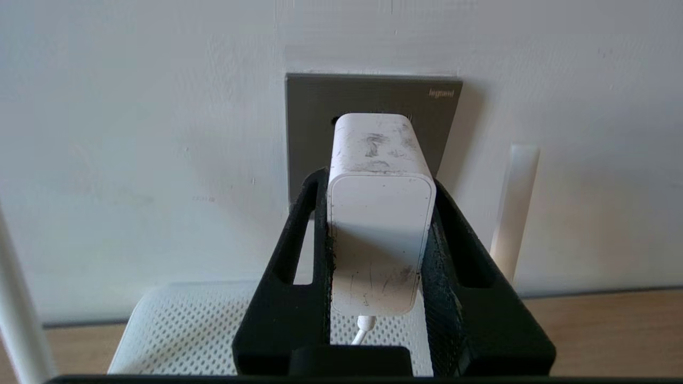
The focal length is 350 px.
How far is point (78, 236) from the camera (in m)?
0.218
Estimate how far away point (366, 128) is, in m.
0.118
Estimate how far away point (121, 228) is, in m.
0.219
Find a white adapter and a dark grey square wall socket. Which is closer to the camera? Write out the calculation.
White adapter: at (380, 187), depth ≈ 9.5 cm
Dark grey square wall socket: at (326, 96), depth ≈ 17.3 cm
Comparison: 9.5 < 17.3
Closer to the camera: white adapter
